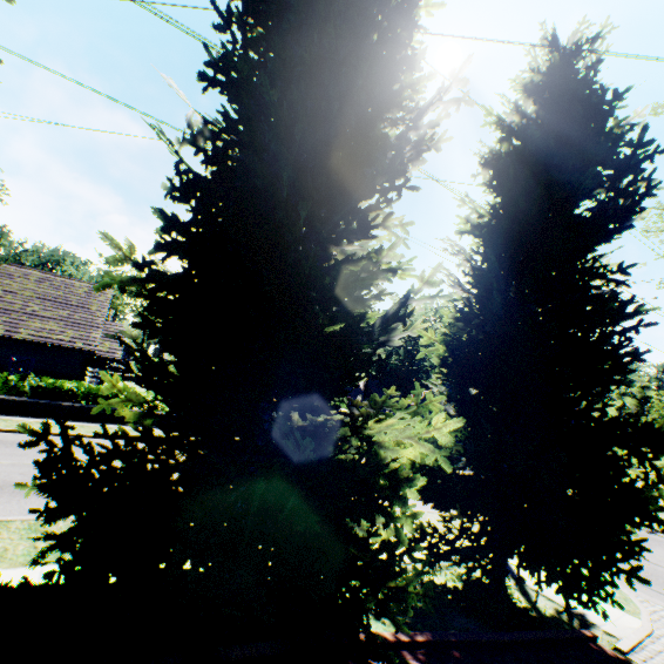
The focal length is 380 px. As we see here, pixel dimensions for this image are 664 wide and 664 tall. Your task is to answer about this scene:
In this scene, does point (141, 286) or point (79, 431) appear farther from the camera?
point (79, 431)

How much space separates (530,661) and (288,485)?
14.7ft

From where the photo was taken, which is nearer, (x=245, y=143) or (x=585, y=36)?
(x=245, y=143)

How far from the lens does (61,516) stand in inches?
116

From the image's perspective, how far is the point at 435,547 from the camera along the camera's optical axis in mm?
6318

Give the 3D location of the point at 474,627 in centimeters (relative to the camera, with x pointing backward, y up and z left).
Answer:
(-569, -467, -226)

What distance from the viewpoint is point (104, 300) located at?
24.9 m

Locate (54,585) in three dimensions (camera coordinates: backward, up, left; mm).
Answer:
(-3391, -2341, 2540)

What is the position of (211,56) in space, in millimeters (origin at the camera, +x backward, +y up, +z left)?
(-4914, 3447, 1504)

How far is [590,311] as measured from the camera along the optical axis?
20.3ft

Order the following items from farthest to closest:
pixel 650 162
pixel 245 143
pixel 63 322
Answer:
pixel 63 322
pixel 650 162
pixel 245 143

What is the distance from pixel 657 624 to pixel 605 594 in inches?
162

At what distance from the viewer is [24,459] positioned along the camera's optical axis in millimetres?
11419

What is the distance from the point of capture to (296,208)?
525cm

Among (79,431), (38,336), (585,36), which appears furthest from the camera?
(38,336)

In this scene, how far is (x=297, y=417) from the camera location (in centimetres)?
554

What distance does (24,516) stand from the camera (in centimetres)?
783

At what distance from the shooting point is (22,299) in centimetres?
2175

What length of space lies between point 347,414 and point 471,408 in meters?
4.15

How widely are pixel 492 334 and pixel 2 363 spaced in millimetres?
23156

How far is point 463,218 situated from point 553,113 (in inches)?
98.8

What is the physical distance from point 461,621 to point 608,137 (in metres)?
9.53
